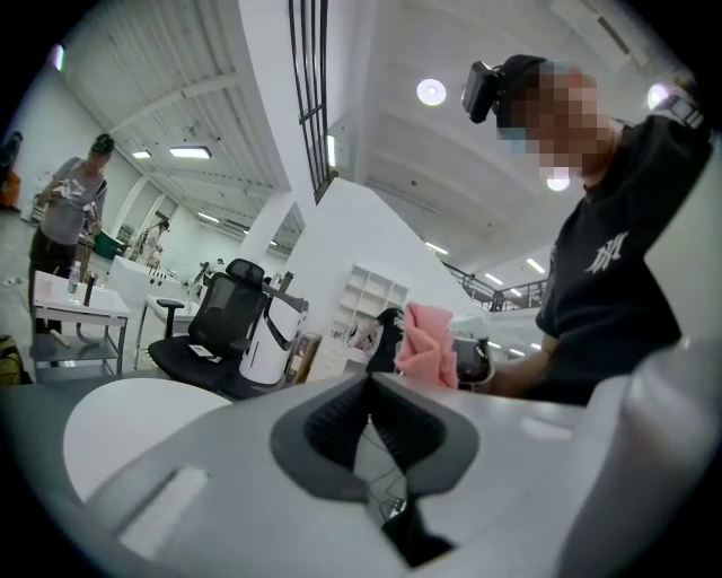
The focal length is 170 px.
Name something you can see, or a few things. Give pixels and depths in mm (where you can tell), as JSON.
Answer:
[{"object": "white desk", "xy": [85, 300]}, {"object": "cloth", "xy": [429, 346], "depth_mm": 114}, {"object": "black office chair", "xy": [220, 316], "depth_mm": 1106}]

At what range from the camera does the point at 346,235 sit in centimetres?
308.9

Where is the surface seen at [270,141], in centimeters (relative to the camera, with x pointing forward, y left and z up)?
(133.8, 102.7, 157.2)

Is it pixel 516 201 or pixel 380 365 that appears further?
pixel 516 201

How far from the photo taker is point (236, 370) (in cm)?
92.9

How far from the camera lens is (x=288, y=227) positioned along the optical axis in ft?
13.877

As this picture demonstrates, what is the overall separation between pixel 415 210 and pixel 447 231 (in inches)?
62.58

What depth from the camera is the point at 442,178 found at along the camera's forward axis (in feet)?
14.953

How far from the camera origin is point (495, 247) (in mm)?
5838

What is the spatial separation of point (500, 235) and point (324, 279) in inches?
257.76

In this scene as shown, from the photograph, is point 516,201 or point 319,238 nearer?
point 319,238

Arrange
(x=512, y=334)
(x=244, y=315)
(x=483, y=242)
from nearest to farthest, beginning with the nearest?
(x=244, y=315) < (x=512, y=334) < (x=483, y=242)

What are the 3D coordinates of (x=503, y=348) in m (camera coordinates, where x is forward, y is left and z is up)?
(5.607, -5.597, -2.446)

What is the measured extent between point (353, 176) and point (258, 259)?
4262 millimetres

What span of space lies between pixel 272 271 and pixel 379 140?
16.769 feet

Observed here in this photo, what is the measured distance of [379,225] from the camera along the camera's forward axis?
10.566ft

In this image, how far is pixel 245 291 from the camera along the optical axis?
4.221 feet

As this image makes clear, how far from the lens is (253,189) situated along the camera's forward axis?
8.374 feet
